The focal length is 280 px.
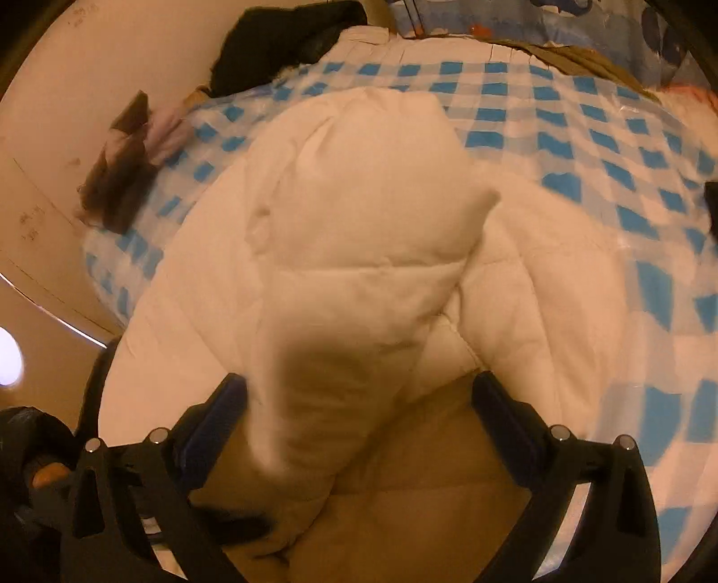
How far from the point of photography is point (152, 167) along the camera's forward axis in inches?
16.96

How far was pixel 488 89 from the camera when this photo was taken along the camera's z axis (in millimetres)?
387

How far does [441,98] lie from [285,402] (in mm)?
568

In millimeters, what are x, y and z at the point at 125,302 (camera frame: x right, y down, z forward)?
(-425, 1, 369)

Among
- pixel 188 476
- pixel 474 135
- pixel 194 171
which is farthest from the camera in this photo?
pixel 194 171

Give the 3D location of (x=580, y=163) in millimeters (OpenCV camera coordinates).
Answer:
(284, -179, 239)

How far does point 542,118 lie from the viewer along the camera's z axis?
30.0 cm

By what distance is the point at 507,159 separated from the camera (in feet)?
0.90

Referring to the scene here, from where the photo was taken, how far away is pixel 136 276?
369 mm

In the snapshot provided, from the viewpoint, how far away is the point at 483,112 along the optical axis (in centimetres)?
36.1

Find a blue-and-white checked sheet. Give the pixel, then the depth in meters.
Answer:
(560, 143), 0.263 meters

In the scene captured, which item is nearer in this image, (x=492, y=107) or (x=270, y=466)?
(x=270, y=466)

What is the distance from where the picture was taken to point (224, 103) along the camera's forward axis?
56.0cm

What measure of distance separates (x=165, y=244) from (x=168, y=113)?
0.32 meters

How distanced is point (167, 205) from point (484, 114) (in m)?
0.62

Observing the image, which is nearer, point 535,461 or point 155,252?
point 535,461

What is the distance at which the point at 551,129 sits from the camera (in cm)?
28.2

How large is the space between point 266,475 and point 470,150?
1.274 ft

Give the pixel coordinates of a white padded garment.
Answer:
(359,233)
